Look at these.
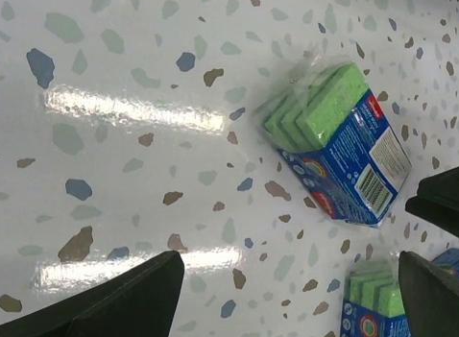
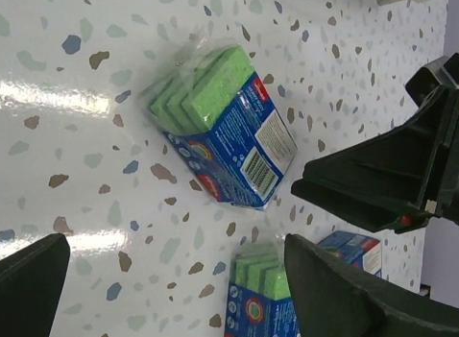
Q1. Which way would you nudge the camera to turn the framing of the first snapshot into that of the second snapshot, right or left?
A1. right

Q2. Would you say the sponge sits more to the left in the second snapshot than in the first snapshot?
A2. yes

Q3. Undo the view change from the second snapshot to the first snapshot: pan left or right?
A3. right

